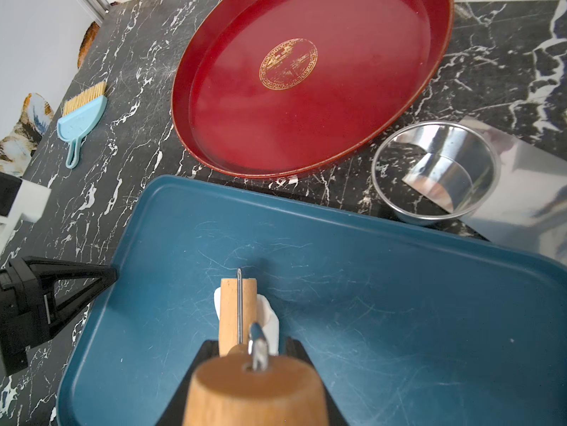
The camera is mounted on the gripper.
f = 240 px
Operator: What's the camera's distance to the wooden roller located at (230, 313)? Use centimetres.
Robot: 15
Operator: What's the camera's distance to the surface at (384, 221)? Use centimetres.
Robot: 19
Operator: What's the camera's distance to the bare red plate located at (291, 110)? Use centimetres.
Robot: 25
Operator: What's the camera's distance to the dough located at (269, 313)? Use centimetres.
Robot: 17
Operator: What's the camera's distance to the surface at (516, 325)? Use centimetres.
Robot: 16
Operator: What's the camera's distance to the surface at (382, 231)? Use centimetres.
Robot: 19
